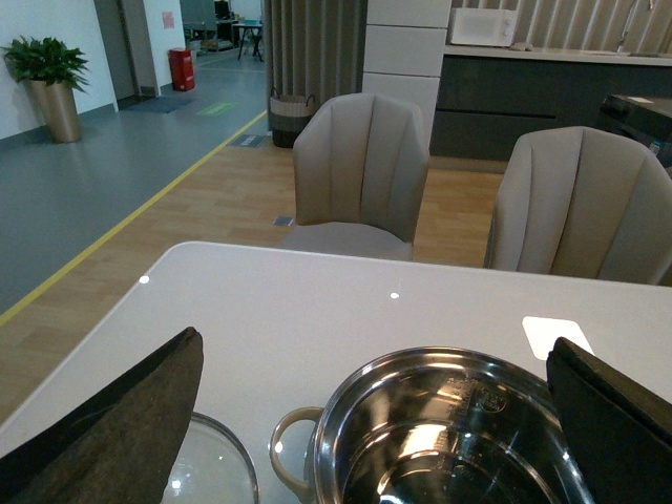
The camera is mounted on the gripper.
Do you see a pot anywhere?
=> yes
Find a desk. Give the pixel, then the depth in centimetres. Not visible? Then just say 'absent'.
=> (315, 305), 69.6 cm
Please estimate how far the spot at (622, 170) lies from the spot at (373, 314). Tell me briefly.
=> Around 86.0 cm.
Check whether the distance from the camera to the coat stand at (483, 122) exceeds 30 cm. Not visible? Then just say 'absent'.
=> absent
